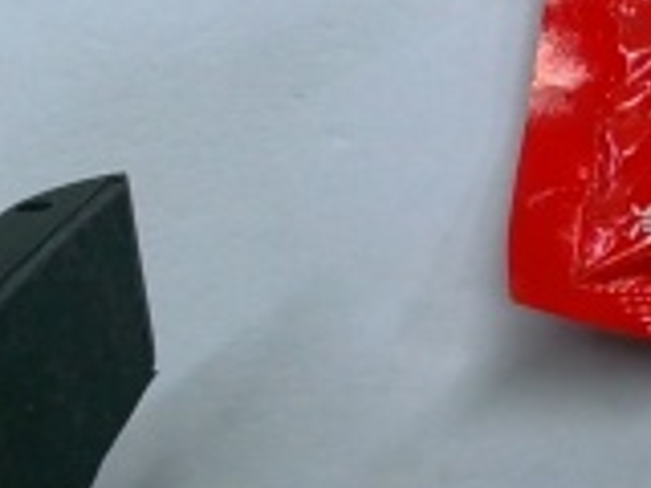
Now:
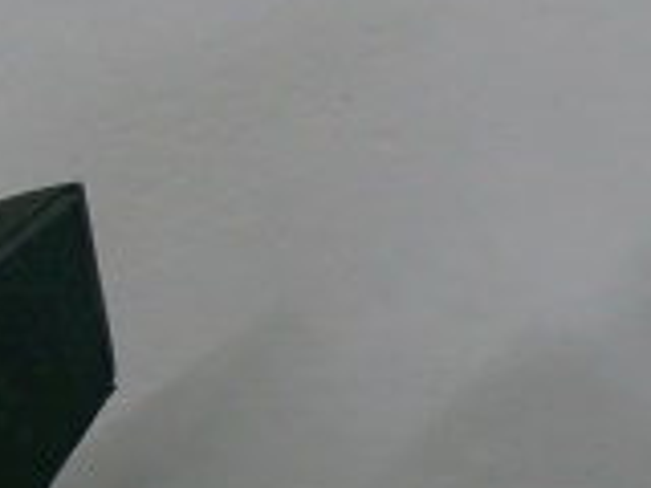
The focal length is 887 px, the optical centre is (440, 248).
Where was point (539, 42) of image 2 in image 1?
[495, 35]
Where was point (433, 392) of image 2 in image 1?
[385, 393]
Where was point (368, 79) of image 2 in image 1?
[321, 77]
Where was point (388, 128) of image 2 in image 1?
[341, 126]
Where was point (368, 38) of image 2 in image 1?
[321, 35]
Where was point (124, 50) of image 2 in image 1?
[74, 53]
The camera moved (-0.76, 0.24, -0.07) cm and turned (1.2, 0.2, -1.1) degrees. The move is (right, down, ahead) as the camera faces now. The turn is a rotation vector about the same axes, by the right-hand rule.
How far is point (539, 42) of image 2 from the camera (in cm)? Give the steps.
Match in image 1: (495, 35)
Lens distortion: small
With the camera's turn undone = (495, 35) rotated by (-1.2, -0.2, 1.1) degrees = (496, 56)
Parallax in x = 496 - 539 = -43 px
Pixels from centre = 496 - 440 = 56 px
Depth = (focal length * move right - pixels from centre * move ahead) / parallax = (887 * (-0.76) - 56 * (-0.07)) / (-43) = (-674.12 - (-3.92)) / (-43) = -670.2 / (-43) = 15.6 cm
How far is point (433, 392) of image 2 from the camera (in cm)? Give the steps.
Match in image 1: (385, 393)
Lens distortion: small
With the camera's turn undone = (385, 393) rotated by (-1.2, -0.2, 1.1) degrees = (379, 411)
Parallax in x = 379 - 433 = -54 px
Pixels from centre = 379 - 440 = -61 px
Depth = (focal length * move right - pixels from centre * move ahead) / parallax = (887 * (-0.76) - (-61) * (-0.07)) / (-54) = (-674.12 - 4.27) / (-54) = -678.39 / (-54) = 12.6 cm
